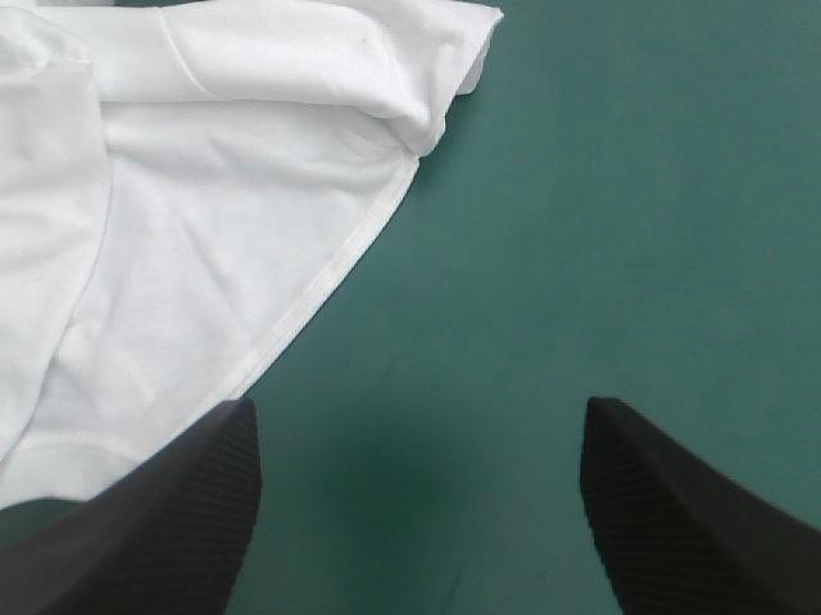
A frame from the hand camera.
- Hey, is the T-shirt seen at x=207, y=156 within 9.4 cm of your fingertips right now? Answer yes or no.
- No.
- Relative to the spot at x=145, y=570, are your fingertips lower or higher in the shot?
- Higher.
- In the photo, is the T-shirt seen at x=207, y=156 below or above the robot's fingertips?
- Above.
